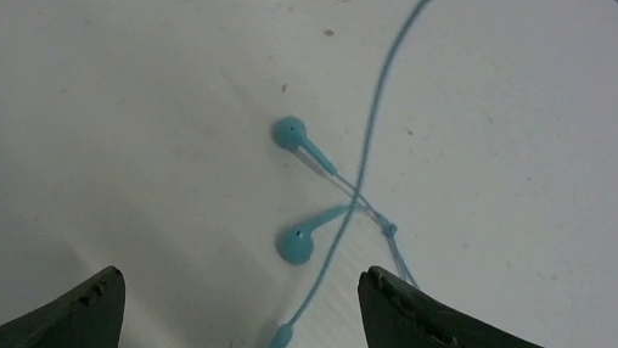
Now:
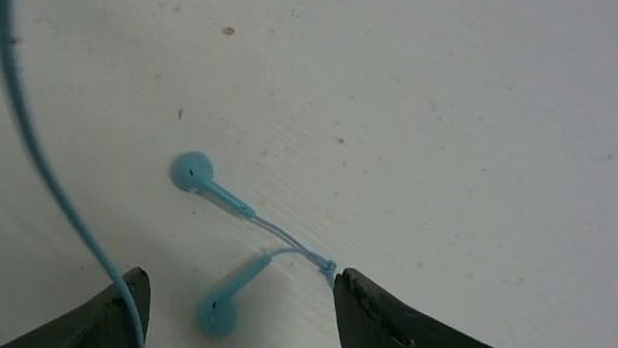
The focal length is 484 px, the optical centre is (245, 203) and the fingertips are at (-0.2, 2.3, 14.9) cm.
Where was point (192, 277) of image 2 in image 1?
[280, 212]
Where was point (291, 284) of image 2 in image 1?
[356, 237]
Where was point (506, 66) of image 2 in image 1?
[557, 99]
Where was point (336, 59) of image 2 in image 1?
[412, 69]
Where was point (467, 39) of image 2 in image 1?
[525, 72]
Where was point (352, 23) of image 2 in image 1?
[428, 44]
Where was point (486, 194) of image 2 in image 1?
[529, 199]
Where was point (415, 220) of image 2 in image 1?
[465, 208]
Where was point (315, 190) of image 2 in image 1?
[385, 166]
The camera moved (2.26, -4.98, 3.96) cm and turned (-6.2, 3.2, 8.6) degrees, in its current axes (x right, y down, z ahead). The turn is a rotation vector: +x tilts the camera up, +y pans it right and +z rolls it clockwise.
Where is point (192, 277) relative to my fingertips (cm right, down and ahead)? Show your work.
Match in image 1: (280, 212)
Lens distortion: small
Without the rotation = (280, 212) rotated by (6.2, -3.2, -8.6) degrees = (250, 156)
Disparity in y = 156 - 277 = -121 px
Pixels from centre = 156 - 203 = -47 px
Depth = (focal length * move down - pixels from centre * move ahead) / disparity = (484 * (-4.98) - (-47) * 3.96) / (-121) = (-2410.32 - (-186.12)) / (-121) = -2224.2 / (-121) = 18.4 cm
Right of the camera = (x - centre x) * depth / focal length = (192 - 245) * 18.4 / 484 = -2.0 cm
Down from the camera = (y - centre y) * depth / focal length = (277 - 203) * 18.4 / 484 = 2.8 cm
Offset = (right, down, depth) - fingertips = (-2.0, 2.8, 18.4) - (-0.2, 2.3, 14.9) = (-1.8, 0.5, 3.5) cm
Between the fingers? no
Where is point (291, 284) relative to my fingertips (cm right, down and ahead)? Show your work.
Match in image 1: (356, 237)
Lens distortion: small
Without the rotation = (356, 237) rotated by (6.2, -3.2, -8.6) degrees = (328, 170)
Disparity in y = 170 - 284 = -114 px
Pixels from centre = 170 - 203 = -33 px
Depth = (focal length * move down - pixels from centre * move ahead) / disparity = (484 * (-4.98) - (-33) * 3.96) / (-114) = (-2410.32 - (-130.68)) / (-114) = -2279.64 / (-114) = 20.0 cm
Right of the camera = (x - centre x) * depth / focal length = (291 - 245) * 20.0 / 484 = 1.9 cm
Down from the camera = (y - centre y) * depth / focal length = (284 - 203) * 20.0 / 484 = 3.3 cm
Offset = (right, down, depth) - fingertips = (1.9, 3.3, 20.0) - (-0.2, 2.3, 14.9) = (2.1, 1.0, 5.1) cm
Between the fingers? no
